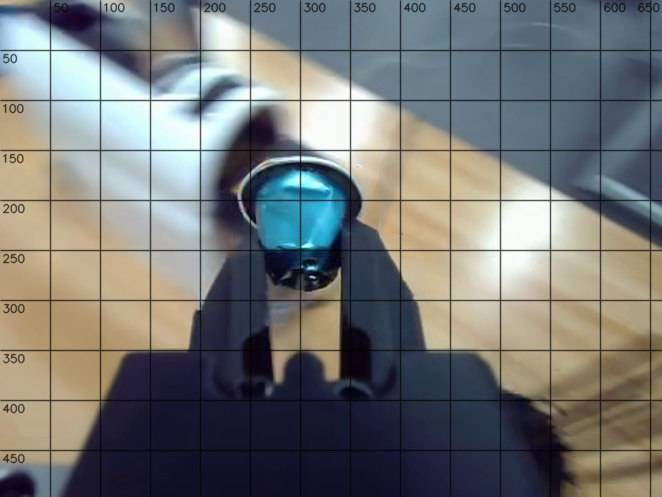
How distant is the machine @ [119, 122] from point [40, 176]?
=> 0.281 m
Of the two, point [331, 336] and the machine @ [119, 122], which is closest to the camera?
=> I'd say the machine @ [119, 122].
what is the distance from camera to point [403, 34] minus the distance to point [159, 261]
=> I'd say 1.762 m.
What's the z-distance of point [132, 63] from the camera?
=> Roughly 0.270 m from the viewpoint.
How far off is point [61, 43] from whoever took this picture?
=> It's about 0.279 m away.
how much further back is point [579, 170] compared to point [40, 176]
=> Roughly 1.336 m.
